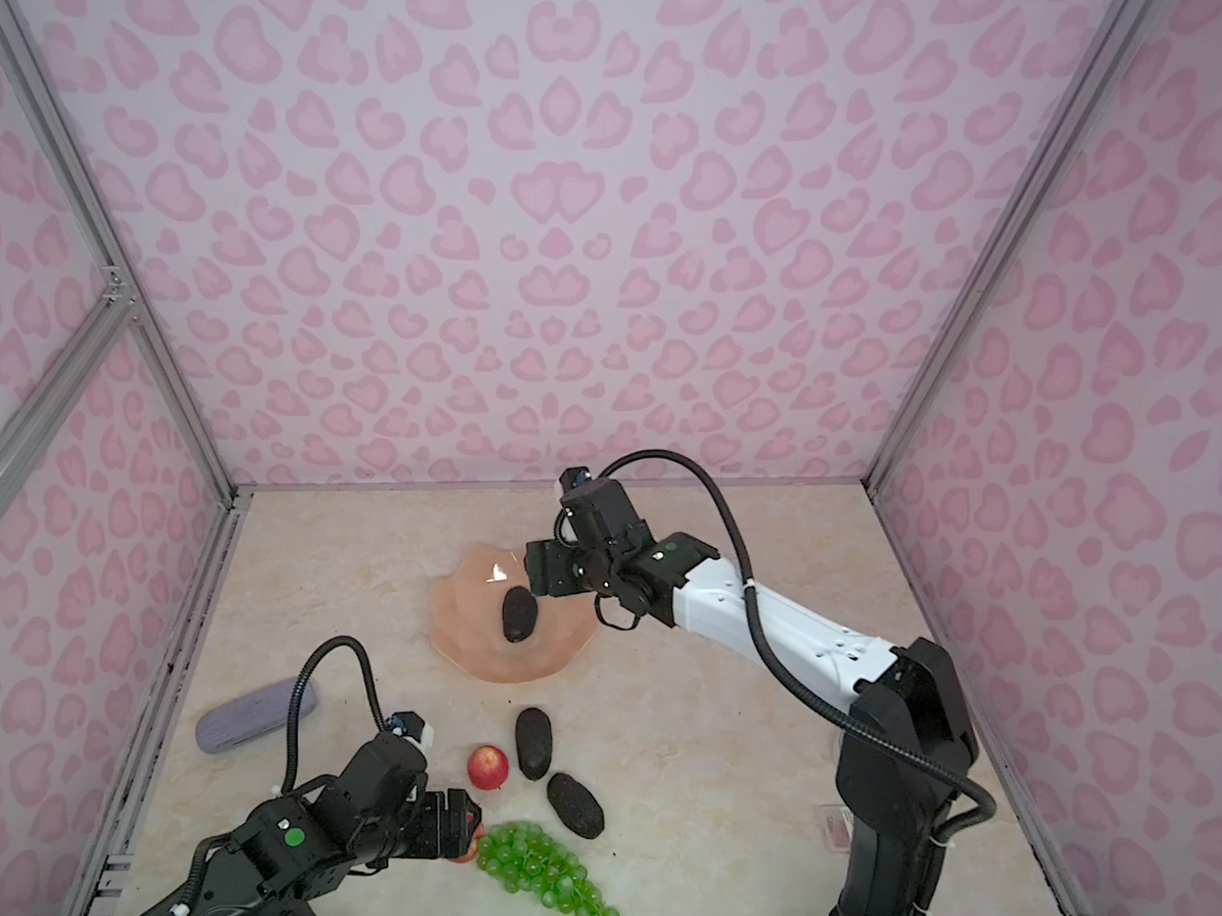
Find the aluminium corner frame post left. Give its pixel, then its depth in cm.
(196, 415), 113.2 cm
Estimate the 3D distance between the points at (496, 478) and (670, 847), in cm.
68.4
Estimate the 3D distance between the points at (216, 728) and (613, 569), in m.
0.59
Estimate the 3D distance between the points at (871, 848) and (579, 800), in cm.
34.6
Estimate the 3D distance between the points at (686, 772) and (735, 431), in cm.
59.8
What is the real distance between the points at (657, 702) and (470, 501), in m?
0.48
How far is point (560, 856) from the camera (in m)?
0.79
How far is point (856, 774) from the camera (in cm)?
51.0
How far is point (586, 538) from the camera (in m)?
0.70
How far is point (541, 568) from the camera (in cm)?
80.5
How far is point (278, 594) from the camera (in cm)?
110.0
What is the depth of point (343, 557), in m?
1.14
